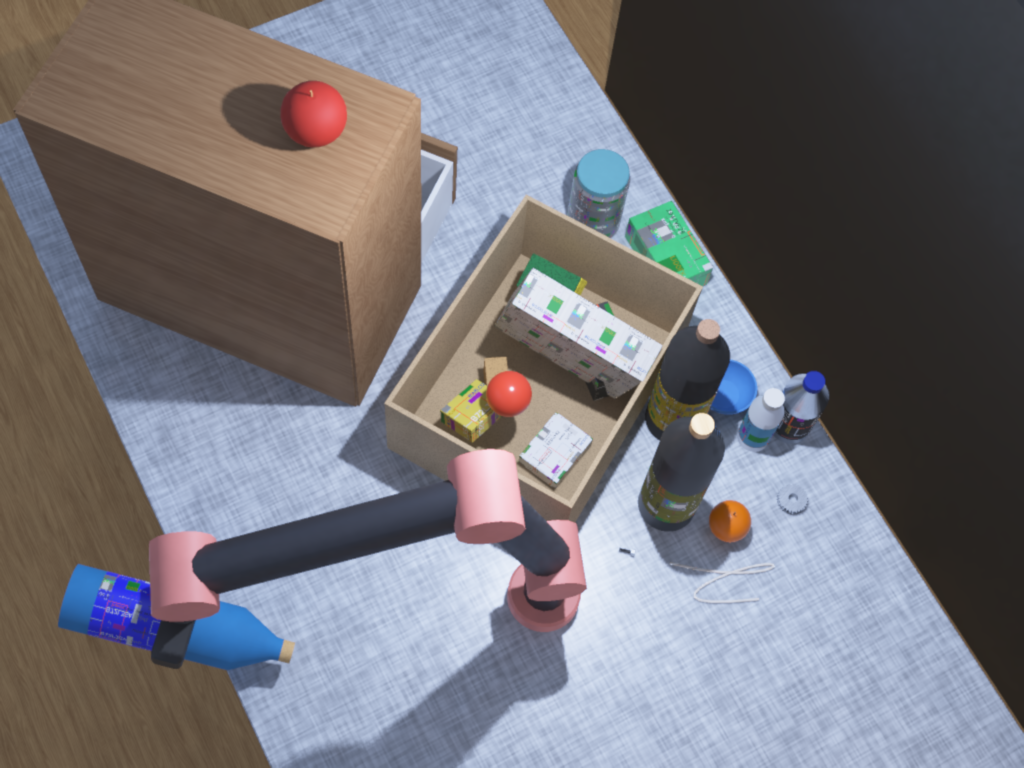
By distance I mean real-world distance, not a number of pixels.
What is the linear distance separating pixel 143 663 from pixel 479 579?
2.979 ft

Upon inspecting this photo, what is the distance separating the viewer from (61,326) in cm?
299.8

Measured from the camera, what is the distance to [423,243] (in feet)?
7.480

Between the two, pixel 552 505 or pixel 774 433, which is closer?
pixel 552 505

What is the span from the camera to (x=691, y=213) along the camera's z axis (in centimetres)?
315.8

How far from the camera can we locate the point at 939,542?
9.038 feet

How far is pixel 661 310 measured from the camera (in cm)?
225.7

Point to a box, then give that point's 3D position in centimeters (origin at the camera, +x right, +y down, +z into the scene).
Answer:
(469,412), at (-6.2, 4.2, 213.7)

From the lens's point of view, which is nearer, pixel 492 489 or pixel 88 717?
pixel 492 489

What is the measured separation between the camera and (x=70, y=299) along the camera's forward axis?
227.4cm

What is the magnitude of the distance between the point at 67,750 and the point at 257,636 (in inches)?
34.31

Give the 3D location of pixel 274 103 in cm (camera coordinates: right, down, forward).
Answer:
(-29.9, -35.3, 184.3)

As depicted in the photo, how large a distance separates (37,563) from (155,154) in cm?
126.0

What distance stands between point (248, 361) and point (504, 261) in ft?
1.385

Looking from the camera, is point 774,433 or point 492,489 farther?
point 774,433

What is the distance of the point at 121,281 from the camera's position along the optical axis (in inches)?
85.33

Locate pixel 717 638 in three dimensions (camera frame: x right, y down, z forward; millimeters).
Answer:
(296, 367, 2109)

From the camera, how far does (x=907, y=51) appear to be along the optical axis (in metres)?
2.181
